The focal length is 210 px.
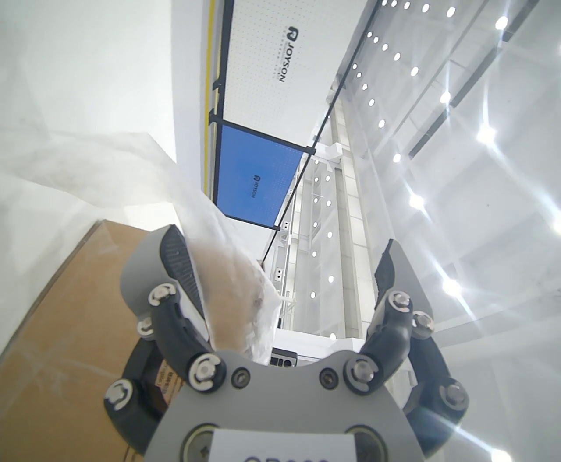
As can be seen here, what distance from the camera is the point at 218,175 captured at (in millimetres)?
2700

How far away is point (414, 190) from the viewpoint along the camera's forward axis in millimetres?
5204

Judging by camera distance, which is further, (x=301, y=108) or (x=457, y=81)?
(x=457, y=81)

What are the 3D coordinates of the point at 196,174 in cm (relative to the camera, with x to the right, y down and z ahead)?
(-97.4, -61.6, 223.5)

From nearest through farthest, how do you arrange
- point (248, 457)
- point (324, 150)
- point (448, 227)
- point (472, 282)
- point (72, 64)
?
point (248, 457)
point (72, 64)
point (472, 282)
point (448, 227)
point (324, 150)

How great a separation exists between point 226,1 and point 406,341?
2.321 meters

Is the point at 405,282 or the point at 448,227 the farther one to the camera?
the point at 448,227

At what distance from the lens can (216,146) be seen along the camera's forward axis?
239.9 cm

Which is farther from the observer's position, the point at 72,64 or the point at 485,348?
the point at 485,348

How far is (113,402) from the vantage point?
0.060 meters

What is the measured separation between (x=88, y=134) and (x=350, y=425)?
23.6 centimetres

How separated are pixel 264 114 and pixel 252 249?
7.840ft

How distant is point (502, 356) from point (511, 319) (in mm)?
609

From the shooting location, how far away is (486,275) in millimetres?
3533

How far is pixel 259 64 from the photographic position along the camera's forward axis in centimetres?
176.5

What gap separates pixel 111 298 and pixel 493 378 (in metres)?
4.951

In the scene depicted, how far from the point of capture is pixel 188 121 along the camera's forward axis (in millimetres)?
1673

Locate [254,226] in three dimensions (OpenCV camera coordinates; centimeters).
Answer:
(-50.7, -7.7, 341.1)

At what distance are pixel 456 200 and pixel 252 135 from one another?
439.6 centimetres

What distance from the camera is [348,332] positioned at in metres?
5.514

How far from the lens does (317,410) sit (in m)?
0.053

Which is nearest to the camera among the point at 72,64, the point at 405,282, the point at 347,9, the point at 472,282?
the point at 405,282

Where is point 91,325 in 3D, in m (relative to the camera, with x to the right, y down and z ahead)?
(-0.142, 0.069, 0.144)
